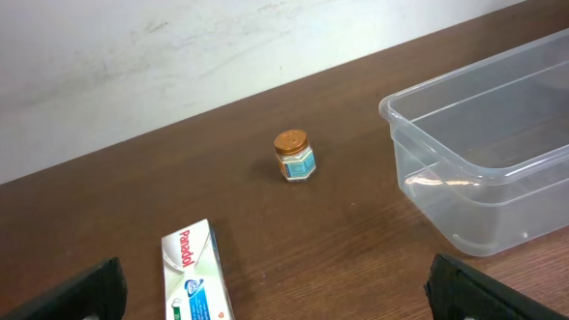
Of the surface at (x=442, y=42) and the surface at (x=519, y=102), the more distant from the viewpoint is the surface at (x=442, y=42).
The image puts the surface at (x=281, y=194) at a depth of 370 millimetres.
The surface at (x=337, y=163) has a depth from the camera of 389 millimetres.
